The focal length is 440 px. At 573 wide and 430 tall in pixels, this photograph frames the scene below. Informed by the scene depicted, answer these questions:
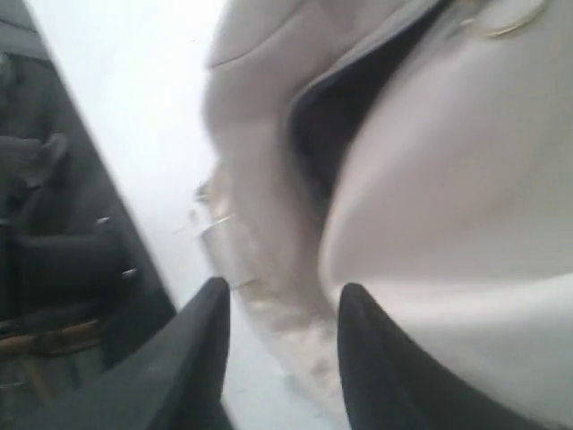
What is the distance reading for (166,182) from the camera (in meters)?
0.437

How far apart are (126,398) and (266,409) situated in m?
0.325

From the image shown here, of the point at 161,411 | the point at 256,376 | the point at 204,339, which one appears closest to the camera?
the point at 161,411

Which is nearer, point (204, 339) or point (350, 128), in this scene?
point (204, 339)

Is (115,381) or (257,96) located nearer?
(115,381)

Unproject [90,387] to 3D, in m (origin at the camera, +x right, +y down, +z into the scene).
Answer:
(-0.029, 0.029, 0.067)

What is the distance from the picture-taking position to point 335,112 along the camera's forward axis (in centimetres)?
26.2

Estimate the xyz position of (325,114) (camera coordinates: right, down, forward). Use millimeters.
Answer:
(24, -49, 264)

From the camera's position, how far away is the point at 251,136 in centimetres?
25.2

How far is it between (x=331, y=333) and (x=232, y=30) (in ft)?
0.572

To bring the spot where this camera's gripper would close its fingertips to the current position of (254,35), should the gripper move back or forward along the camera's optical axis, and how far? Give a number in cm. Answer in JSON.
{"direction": "forward", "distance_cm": 10.4}

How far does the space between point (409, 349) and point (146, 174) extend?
1.345 feet

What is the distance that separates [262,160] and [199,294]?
0.522 ft

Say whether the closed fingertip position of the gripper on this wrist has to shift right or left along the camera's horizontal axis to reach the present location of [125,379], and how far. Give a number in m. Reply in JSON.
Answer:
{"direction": "left", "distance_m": 0.025}

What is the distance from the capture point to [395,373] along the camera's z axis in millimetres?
76

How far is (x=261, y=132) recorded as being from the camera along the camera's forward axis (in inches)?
10.06

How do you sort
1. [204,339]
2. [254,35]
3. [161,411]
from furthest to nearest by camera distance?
[254,35]
[204,339]
[161,411]

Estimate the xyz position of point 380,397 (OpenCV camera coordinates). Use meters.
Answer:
(0.017, 0.035, 0.077)

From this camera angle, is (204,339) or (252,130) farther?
(252,130)

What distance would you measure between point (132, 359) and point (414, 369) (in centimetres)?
4.9

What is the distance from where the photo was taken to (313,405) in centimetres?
33.1

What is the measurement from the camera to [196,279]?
406mm

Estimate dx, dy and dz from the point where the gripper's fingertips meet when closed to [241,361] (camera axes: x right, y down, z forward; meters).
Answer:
(-0.037, 0.108, 0.255)

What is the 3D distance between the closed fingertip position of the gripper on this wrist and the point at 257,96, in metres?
0.153

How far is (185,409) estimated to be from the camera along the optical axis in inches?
2.83

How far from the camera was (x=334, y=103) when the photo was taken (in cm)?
26.0

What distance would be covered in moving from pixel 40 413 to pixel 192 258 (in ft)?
1.174
